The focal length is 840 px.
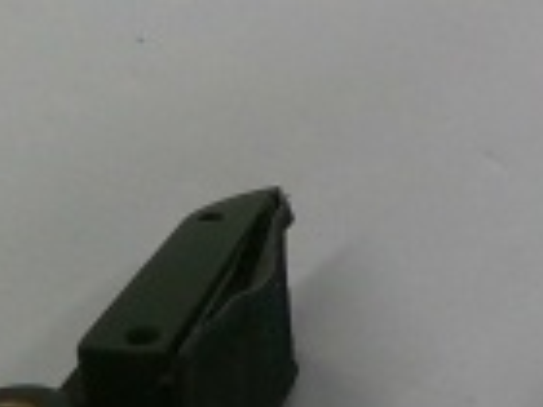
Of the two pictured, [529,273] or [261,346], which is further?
[529,273]

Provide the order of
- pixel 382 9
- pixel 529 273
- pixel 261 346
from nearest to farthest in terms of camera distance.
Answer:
1. pixel 261 346
2. pixel 529 273
3. pixel 382 9

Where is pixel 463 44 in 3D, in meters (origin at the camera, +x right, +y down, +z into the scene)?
(0.030, -0.025, 0.129)

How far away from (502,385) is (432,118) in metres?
0.042

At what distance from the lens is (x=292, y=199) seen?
0.120 metres

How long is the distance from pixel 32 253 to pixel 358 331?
4.6 centimetres

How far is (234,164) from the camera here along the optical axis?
12.5 centimetres

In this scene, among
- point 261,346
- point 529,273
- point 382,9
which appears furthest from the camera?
point 382,9

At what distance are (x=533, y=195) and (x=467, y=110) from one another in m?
0.017

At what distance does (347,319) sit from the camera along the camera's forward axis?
110mm

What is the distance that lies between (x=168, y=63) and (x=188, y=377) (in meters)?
0.077

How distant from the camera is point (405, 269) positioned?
112 millimetres

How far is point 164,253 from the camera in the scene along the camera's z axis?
0.269ft

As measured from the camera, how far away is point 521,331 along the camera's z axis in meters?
0.104

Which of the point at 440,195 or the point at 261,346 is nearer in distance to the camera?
the point at 261,346

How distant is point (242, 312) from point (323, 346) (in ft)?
0.109

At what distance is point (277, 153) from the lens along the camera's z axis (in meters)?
0.125

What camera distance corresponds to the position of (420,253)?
0.370ft

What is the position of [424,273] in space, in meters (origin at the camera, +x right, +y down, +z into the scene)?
(0.021, 0.009, 0.111)

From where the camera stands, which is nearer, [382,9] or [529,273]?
[529,273]

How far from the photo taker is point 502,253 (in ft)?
0.362

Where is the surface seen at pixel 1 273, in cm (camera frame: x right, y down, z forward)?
(-3.5, 0.9, 12.3)

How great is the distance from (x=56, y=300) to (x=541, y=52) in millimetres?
78
